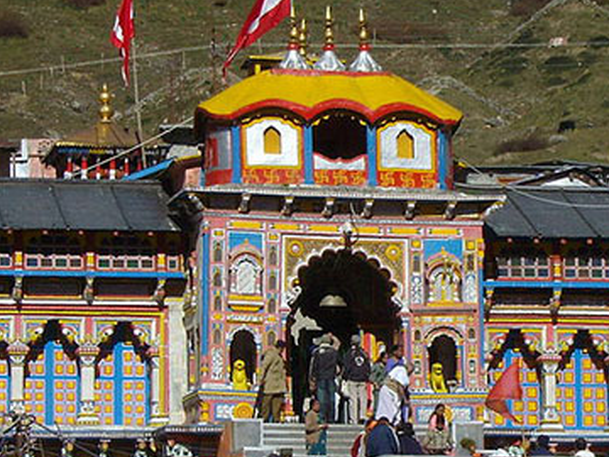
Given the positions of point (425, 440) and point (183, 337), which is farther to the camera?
point (183, 337)

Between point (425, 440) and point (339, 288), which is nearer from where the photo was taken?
point (425, 440)

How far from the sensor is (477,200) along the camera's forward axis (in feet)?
187

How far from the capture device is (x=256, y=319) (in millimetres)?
55853

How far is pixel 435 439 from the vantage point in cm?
4720

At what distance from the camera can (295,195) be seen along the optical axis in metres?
55.9

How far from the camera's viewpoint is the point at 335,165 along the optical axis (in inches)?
2238

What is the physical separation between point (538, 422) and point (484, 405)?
337 centimetres

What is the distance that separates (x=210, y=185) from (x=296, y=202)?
1935 mm

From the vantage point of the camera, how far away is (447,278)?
57.2 metres

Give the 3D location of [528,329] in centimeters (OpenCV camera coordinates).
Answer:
(481, 216, 5991)

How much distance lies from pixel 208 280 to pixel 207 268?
0.79ft

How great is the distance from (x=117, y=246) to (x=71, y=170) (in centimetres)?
2189

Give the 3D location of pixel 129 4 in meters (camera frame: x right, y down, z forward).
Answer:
(-4.20, -5.38, 66.99)

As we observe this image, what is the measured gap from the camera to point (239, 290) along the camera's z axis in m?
55.9

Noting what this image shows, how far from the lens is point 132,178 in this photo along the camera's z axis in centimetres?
6157

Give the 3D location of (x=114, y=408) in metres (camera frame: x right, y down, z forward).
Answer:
(-3.96, 3.75, 58.08)

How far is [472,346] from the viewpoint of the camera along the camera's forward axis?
5707 centimetres

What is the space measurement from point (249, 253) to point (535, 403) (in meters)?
8.03

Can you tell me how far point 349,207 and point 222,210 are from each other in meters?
2.64

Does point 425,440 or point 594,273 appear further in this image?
point 594,273
